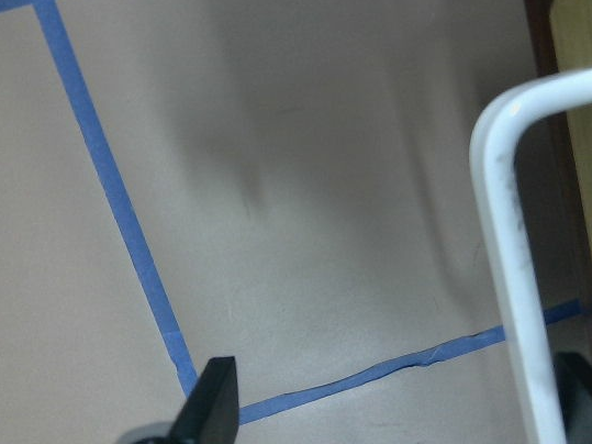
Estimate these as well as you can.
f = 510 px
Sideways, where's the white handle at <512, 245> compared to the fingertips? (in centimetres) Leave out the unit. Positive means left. -2.6
